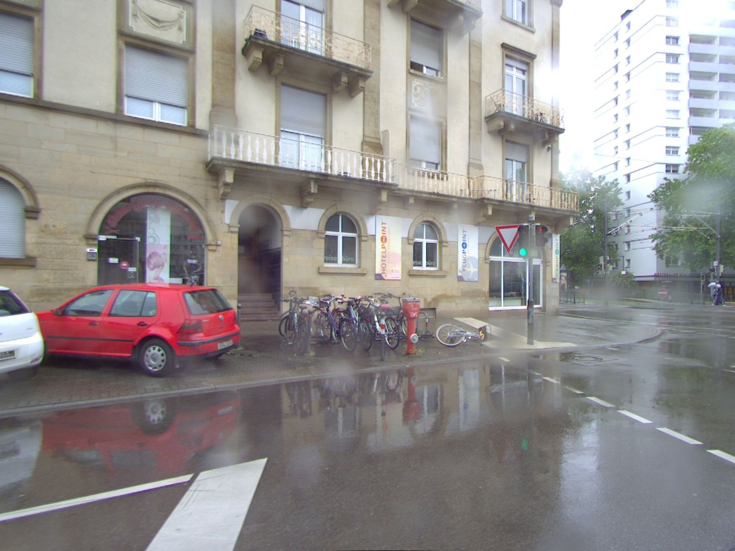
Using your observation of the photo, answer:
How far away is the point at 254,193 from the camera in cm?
1401

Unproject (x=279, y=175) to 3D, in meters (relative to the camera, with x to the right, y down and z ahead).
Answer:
(-2.71, -3.01, 14.31)

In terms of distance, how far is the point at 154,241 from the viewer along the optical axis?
13.0m

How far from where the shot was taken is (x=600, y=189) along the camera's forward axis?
72042mm

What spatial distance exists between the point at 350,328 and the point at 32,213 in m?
8.32

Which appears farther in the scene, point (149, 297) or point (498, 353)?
point (498, 353)

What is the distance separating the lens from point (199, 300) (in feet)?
27.3

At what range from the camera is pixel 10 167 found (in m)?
11.1

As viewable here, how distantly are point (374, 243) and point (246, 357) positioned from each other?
827 cm

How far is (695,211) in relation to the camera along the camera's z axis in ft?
183

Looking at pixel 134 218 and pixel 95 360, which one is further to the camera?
pixel 134 218

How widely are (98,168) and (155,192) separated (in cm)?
139

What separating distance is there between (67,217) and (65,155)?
4.91ft

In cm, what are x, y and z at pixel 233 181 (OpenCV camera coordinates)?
(-399, -270, 1372)

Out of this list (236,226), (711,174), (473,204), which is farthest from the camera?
(711,174)

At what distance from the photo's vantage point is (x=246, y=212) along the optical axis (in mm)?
17924

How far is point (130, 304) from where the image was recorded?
7.67 metres

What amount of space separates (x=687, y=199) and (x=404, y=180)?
56664 mm

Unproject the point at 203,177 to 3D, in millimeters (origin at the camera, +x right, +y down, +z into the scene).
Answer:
(-4702, -2734, 13295)

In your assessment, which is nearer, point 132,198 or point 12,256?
point 12,256

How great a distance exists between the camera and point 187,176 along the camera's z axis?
42.9 ft

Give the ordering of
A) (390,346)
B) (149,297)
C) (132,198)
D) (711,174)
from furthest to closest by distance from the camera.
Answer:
(711,174) → (132,198) → (390,346) → (149,297)

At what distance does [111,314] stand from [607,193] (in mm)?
77329
